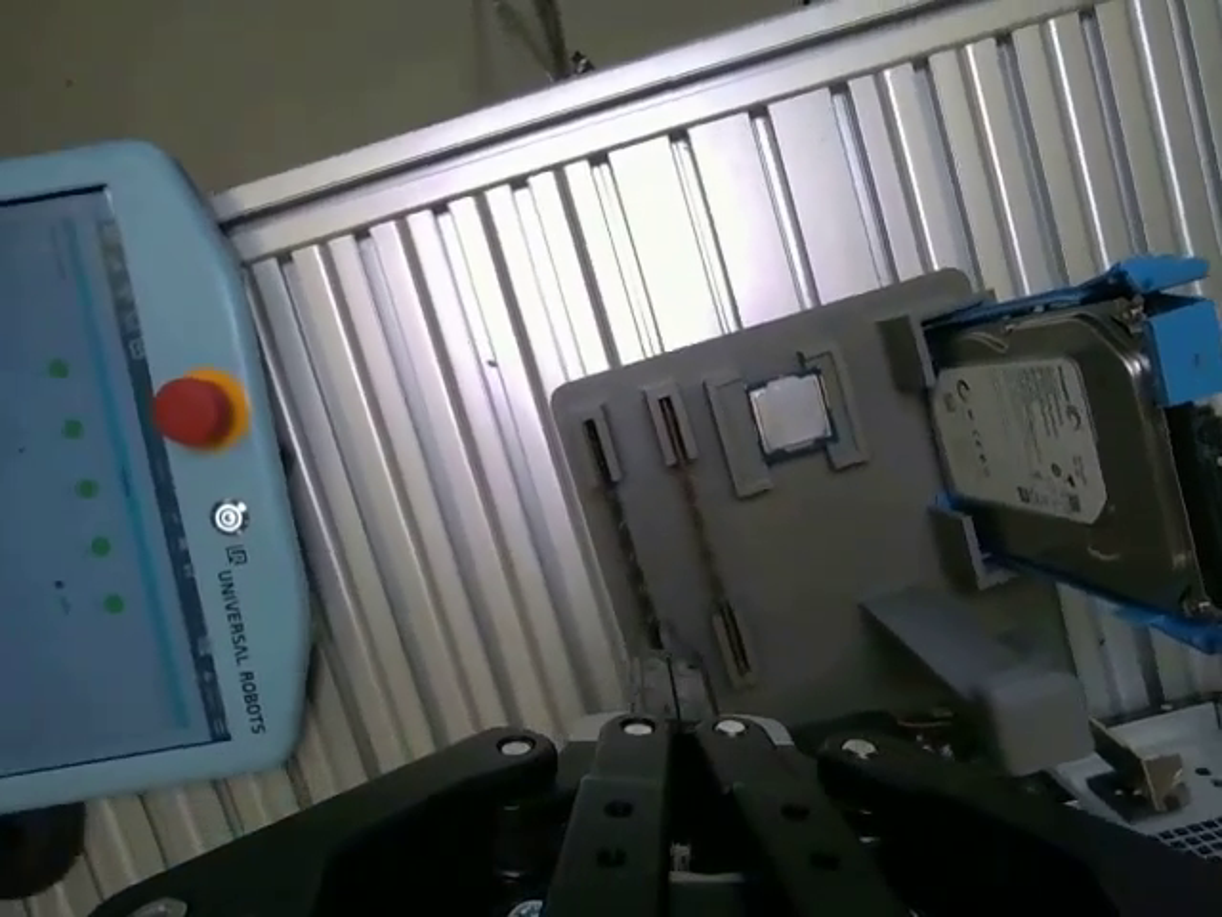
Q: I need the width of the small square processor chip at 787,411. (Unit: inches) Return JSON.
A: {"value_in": 1.3}
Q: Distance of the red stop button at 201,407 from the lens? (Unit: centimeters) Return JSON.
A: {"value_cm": 31.9}
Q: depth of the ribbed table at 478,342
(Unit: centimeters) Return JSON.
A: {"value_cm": 36.7}
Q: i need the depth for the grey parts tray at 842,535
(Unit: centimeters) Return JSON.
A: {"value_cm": 36.5}
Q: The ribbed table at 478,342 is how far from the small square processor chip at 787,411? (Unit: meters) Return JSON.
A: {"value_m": 0.151}
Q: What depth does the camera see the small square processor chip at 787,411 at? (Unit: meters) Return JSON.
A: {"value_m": 0.349}
